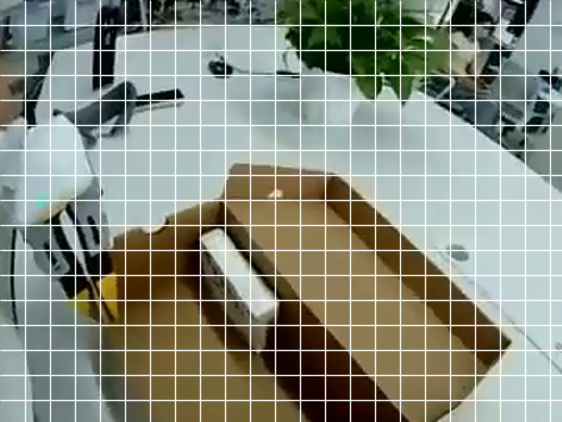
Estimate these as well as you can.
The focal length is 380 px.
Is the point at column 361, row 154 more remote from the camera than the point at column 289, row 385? Yes.
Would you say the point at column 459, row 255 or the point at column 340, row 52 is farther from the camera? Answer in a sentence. The point at column 340, row 52 is further away.
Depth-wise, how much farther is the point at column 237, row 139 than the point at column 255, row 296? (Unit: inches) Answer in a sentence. The point at column 237, row 139 is 14.7 inches farther back.
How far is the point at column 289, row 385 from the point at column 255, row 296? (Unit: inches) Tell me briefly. Close to 3.5 inches.
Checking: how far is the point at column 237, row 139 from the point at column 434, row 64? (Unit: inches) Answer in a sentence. The distance is about 16.1 inches.
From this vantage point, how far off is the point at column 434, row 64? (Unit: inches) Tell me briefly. About 26.9 inches from the camera.
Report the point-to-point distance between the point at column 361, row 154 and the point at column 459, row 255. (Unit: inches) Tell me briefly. ~11.7 inches
